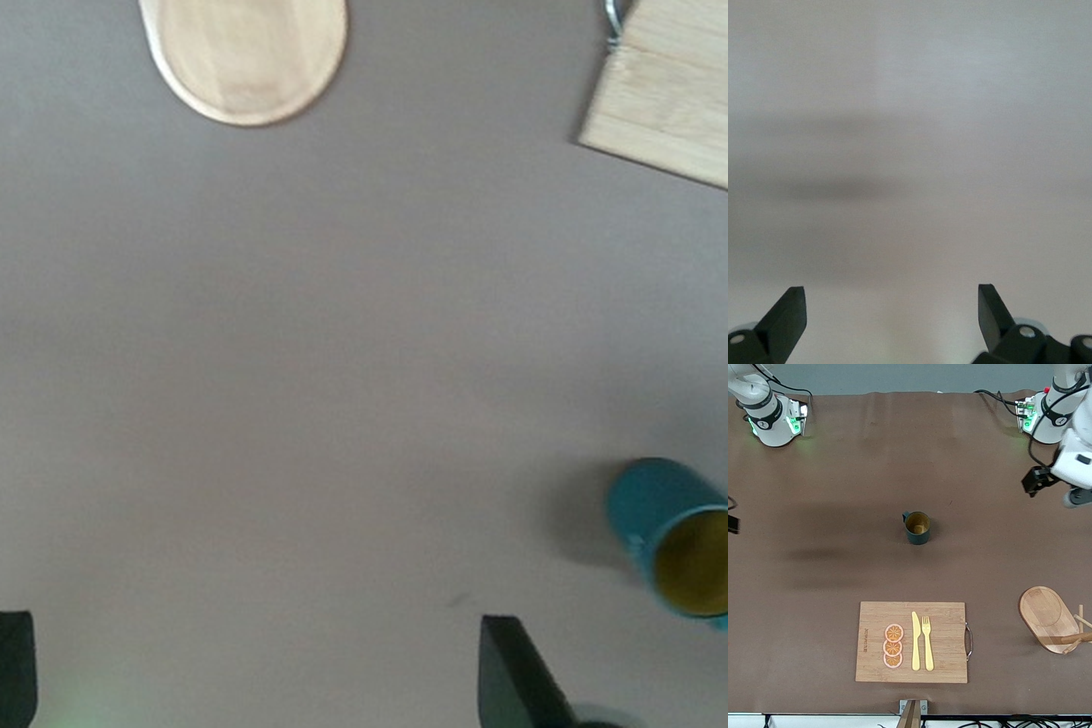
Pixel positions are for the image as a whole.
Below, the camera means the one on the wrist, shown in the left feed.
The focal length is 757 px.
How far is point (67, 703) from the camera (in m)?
0.66
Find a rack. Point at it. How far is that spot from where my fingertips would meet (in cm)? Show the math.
Where the fingertips would meet: pixel (257, 657), depth ≈ 16.4 cm
Rack: pixel (236, 18), depth ≈ 51.6 cm
Ahead = object depth - fingertip depth = 51.6 - 16.4 = 35.2 cm
Right of the fingertips ≈ -3.6 cm
Down from the fingertips ≈ -30.5 cm
Straight-line distance = √(ahead² + right² + down²) = √(35.2² + (-3.6)² + (-30.5)²) = 46.7 cm
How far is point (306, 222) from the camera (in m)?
0.55
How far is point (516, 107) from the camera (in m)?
0.53
